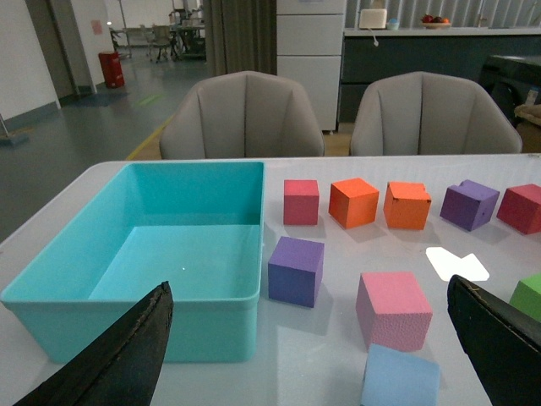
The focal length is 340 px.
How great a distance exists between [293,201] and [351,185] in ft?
0.338

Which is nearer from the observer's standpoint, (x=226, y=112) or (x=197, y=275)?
(x=197, y=275)

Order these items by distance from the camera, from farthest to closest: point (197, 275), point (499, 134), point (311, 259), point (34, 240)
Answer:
point (499, 134), point (34, 240), point (197, 275), point (311, 259)

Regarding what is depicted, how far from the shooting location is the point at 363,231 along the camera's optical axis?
1.870ft

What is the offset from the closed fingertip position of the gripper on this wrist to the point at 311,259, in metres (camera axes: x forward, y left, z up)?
(0.304, -0.041, -0.040)

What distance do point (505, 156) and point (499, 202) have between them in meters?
0.304

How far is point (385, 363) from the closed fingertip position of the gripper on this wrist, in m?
0.232

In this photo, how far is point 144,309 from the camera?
3.33 inches

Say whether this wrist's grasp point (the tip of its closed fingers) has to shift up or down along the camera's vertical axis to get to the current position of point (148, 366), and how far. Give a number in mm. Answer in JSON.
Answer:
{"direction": "down", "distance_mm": 18}

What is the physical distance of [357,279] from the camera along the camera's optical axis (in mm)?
467

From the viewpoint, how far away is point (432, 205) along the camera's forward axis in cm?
64.2

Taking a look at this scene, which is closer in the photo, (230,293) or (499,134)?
(230,293)

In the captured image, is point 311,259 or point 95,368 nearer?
point 95,368

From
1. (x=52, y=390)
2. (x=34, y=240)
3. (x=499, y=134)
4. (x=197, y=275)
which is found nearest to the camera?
(x=52, y=390)

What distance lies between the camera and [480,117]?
982 mm

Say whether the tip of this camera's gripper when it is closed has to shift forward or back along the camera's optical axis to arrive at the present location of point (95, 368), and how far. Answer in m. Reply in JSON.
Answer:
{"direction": "back", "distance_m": 0.035}

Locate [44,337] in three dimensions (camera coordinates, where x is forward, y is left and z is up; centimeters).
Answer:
(32.4, 21.9, -12.5)

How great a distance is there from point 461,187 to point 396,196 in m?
0.128

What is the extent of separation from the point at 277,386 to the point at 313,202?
30.0cm

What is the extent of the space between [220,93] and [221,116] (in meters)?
0.068

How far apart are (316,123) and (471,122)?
1.530 ft

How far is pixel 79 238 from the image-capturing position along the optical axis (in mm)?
418

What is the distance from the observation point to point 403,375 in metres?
0.276

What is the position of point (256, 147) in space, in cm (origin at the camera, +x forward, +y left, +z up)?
(105.1, 4.2, 18.7)

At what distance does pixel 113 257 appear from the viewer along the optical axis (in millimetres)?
505

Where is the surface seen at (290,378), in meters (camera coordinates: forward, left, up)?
(0.341, -0.021, -0.173)

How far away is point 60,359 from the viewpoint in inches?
13.65
